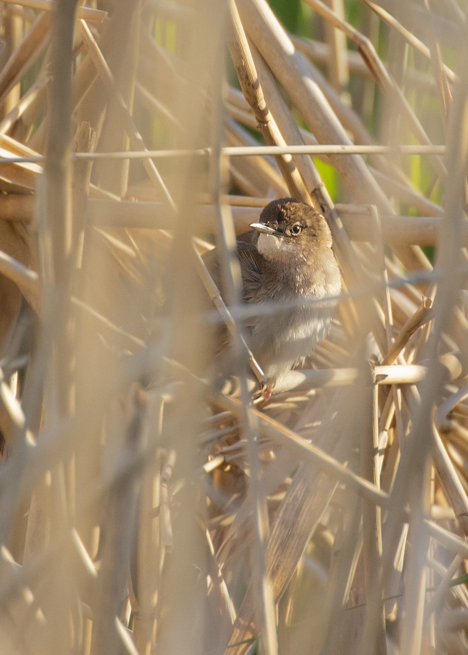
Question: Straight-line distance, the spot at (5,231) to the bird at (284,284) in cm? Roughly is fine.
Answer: 12 centimeters

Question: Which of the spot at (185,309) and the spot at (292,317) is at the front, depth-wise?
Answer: The spot at (185,309)

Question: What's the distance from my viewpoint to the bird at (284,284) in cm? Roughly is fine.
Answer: 45 centimeters

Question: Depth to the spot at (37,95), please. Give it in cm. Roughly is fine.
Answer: 43 centimeters

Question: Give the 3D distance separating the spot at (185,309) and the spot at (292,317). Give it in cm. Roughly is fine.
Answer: 13 centimeters

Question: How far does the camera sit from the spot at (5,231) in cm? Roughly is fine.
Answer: 42 centimeters

